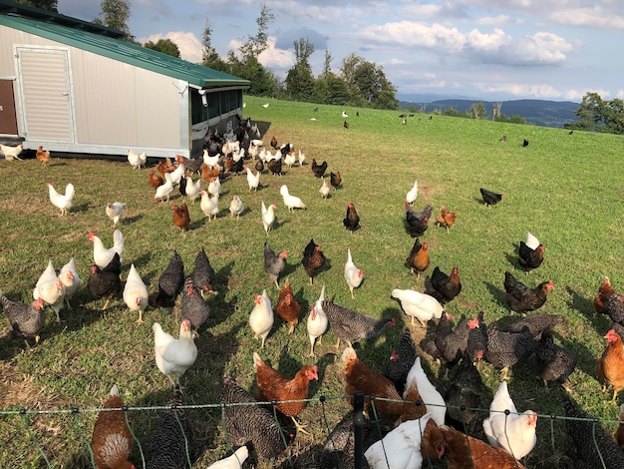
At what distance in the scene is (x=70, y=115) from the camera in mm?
13859

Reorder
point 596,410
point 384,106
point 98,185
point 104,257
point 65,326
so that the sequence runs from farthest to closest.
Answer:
point 384,106 > point 98,185 > point 104,257 > point 65,326 > point 596,410

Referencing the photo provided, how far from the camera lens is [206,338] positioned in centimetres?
536

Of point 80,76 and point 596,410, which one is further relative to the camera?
point 80,76

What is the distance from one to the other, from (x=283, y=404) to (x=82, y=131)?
540 inches

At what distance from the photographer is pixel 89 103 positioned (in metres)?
13.8

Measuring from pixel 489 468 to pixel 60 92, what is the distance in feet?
52.4

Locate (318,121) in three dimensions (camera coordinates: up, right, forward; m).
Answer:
(8.75, 0.50, 31.19)

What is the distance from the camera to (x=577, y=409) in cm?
369

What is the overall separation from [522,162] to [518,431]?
1844 cm

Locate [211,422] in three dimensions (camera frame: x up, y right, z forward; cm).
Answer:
(-190, -101, 407)

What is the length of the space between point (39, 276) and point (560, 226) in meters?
11.6

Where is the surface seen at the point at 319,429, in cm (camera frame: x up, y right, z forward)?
(-198, 8, 410)

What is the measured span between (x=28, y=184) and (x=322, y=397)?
11.7 m

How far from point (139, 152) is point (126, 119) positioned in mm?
1158

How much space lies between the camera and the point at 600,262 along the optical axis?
8.36 m

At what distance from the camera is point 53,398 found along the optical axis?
4.27 metres

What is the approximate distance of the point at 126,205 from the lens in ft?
33.3

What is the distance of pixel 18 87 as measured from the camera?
1362 centimetres

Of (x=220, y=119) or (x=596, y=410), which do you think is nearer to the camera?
(x=596, y=410)

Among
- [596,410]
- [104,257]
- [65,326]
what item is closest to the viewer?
[596,410]

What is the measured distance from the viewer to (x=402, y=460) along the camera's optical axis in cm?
320

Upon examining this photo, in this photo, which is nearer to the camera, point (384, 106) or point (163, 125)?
point (163, 125)
